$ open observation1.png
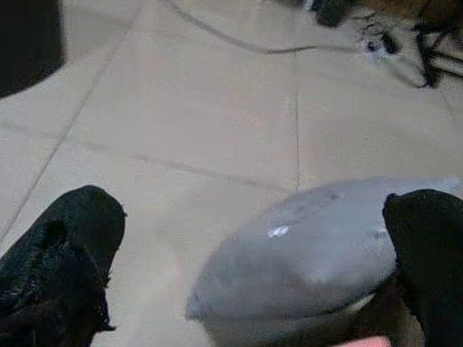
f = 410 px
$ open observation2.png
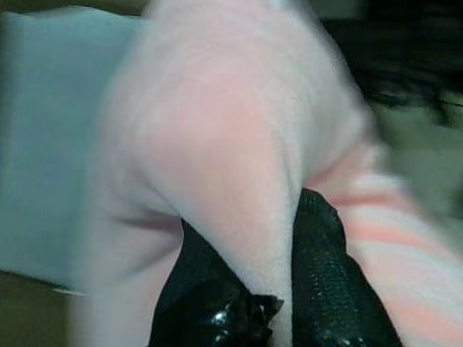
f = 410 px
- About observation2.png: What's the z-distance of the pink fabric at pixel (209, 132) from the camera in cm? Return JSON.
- {"value_cm": 7.5}
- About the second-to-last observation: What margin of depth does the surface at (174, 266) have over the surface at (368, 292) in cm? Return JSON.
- {"value_cm": 32.8}
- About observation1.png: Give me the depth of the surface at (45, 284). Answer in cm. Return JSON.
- {"value_cm": 6.4}
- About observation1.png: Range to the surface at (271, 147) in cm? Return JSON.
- {"value_cm": 105.5}
